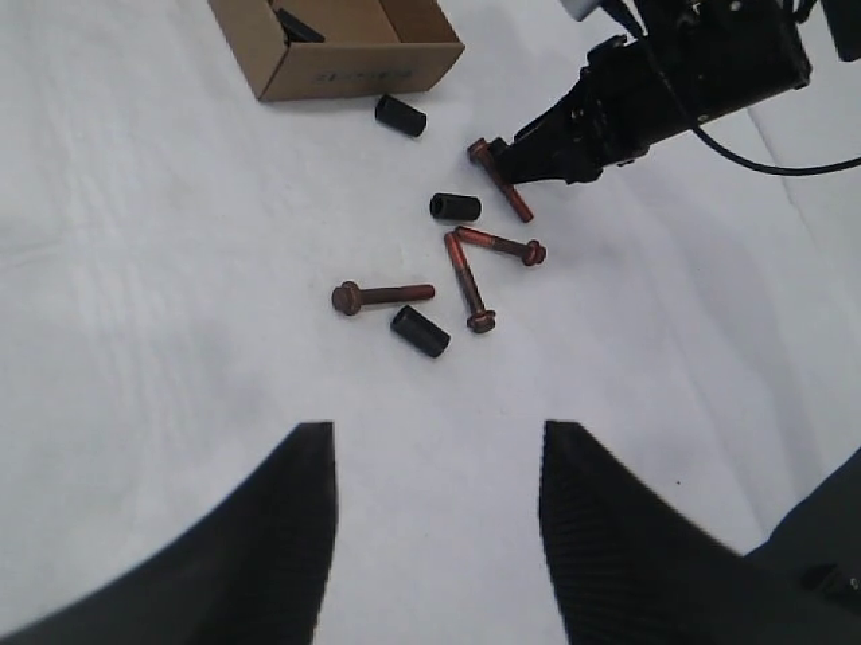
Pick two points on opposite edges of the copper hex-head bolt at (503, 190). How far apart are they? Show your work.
Physical size: about 6.9 cm
Endpoints: (474, 144), (524, 222)
Apparent size = sqrt((524 - 474)^2 + (222 - 144)^2) = 93 px
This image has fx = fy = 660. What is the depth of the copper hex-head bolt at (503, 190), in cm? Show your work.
Distance = focal length * physical size / apparent size = 660 * 6.9 / 93 = 49.0 cm
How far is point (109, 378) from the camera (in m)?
0.300
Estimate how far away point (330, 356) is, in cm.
36.6
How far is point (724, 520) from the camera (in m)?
0.490
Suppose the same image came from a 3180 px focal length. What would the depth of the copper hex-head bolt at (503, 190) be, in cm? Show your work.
Distance = focal length * physical size / apparent size = 3180 * 6.9 / 93 = 235.9 cm
